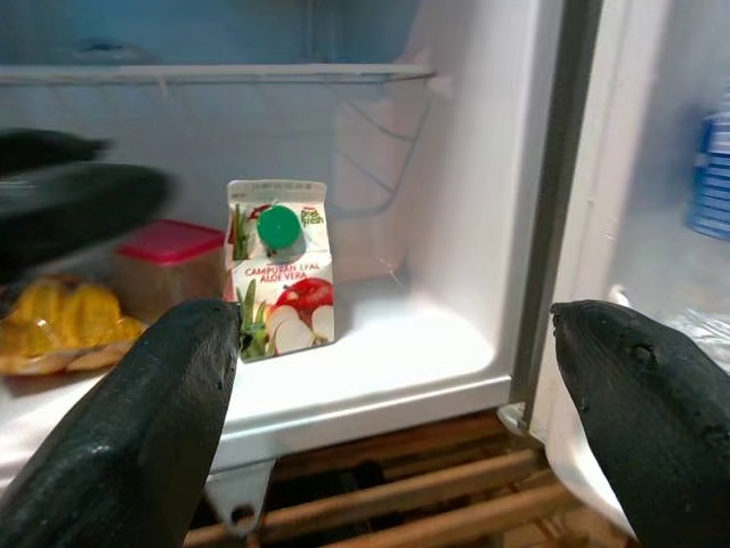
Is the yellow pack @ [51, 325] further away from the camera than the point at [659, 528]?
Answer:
Yes
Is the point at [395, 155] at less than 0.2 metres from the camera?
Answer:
No
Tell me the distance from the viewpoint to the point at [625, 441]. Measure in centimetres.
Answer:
Approx. 7.5 centimetres
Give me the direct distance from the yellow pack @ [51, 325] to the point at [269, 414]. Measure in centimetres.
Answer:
Approx. 14.9 centimetres
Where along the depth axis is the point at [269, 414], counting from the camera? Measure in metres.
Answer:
Approx. 0.274 metres
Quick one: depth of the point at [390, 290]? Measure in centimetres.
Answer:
Approx. 41.3 centimetres
